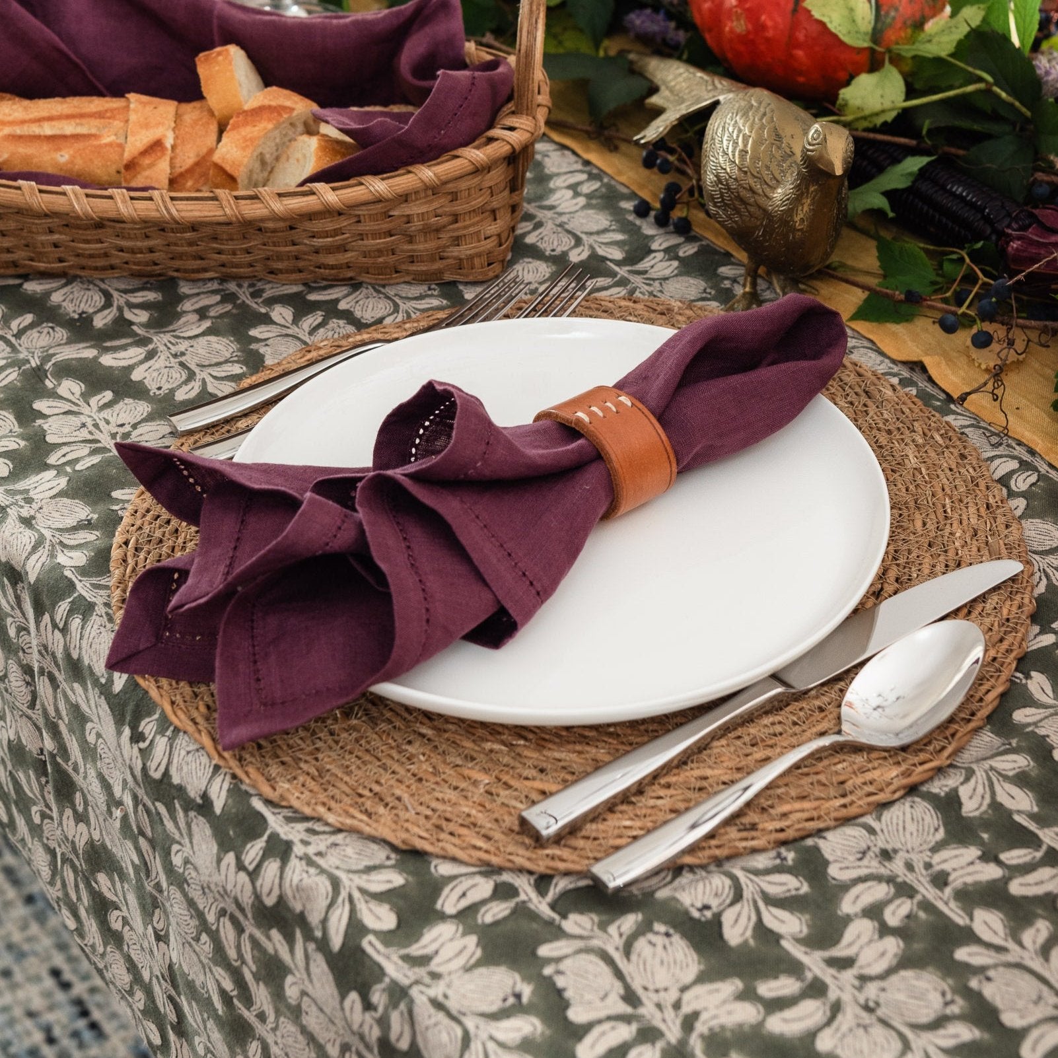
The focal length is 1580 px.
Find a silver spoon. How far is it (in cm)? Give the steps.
Position in the image: (864, 720)
Endpoints: (601, 885), (982, 640)
Size in the image = √((982 − 601)² + (885 − 640)²) = 453 px
True size ≈ 16.9 cm
Distance = focal length × true size ÷ size in the image = 1580 × 16.9 ÷ 453 = 58.9 cm
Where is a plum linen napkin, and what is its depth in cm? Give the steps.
Position in the image: (424, 527)
Endpoints: (112, 664), (842, 342)
Size in the image = √((842 − 112)² + (664 − 342)²) = 798 px
True size ≈ 29.7 cm
Distance = focal length × true size ÷ size in the image = 1580 × 29.7 ÷ 798 = 58.8 cm
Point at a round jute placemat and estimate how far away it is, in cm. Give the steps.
Position in the image: (524, 767)
Endpoints: (226, 767), (1025, 583)
Size in the image = √((1025 − 226)² + (767 − 583)²) = 820 px
True size ≈ 30.2 cm
Distance = focal length × true size ÷ size in the image = 1580 × 30.2 ÷ 820 = 58.2 cm
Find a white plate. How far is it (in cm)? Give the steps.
Position in the image: (643, 563)
Endpoints: (268, 415), (850, 611)
Size in the image = √((850 − 268)² + (611 − 415)²) = 614 px
True size ≈ 24.8 cm
Distance = focal length × true size ÷ size in the image = 1580 × 24.8 ÷ 614 = 63.8 cm
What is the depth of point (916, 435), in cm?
74.6
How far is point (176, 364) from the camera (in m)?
0.824
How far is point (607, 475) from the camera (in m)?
0.638
